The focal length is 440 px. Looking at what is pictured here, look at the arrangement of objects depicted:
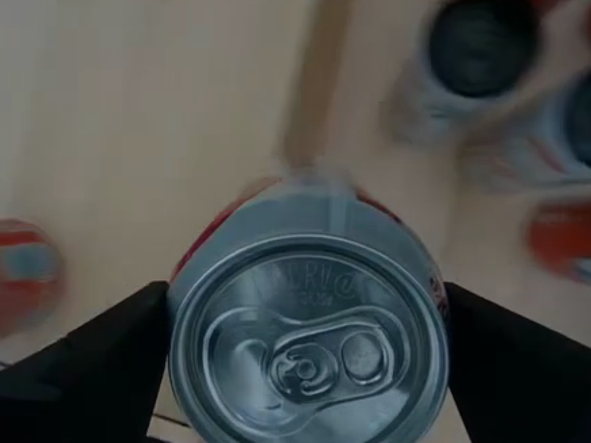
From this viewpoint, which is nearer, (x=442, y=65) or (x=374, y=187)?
(x=442, y=65)

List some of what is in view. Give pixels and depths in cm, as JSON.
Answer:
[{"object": "silver-and-red canned beverage", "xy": [307, 338], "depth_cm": 8.4}]

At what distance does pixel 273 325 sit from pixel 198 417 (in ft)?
0.08

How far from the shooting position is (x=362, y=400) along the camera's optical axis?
0.09 m

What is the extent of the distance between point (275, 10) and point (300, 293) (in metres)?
0.19

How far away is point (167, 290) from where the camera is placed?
0.10 meters

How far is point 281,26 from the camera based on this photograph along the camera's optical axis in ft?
0.76

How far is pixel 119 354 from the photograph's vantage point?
0.237 ft

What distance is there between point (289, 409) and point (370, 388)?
1.7cm

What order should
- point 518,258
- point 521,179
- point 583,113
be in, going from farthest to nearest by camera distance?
point 518,258 > point 521,179 > point 583,113

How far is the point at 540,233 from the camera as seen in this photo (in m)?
0.35

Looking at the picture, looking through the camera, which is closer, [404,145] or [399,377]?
[399,377]

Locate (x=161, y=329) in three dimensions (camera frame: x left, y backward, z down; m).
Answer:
(0.029, -0.092, 0.023)

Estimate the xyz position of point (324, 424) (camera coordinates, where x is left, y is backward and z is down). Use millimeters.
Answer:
(-6, -86, 40)

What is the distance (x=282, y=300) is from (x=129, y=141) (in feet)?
0.61

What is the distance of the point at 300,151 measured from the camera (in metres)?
0.38

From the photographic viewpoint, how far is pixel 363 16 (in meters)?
0.37

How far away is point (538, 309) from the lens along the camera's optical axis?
1.200ft
